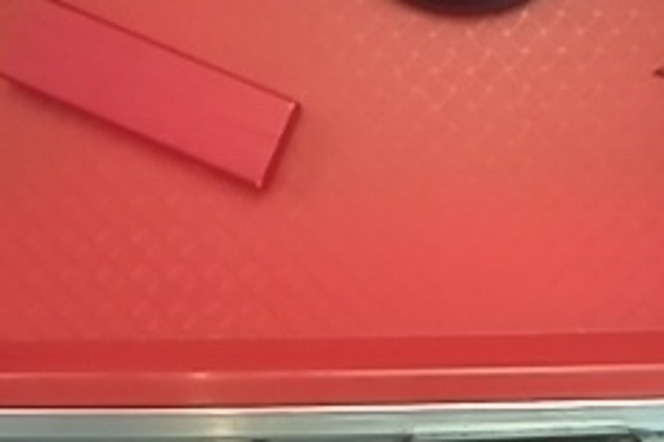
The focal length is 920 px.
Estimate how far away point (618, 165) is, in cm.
29.1
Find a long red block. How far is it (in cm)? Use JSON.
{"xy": [70, 54], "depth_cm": 28.2}
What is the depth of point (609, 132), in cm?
29.1
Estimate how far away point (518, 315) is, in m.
0.290
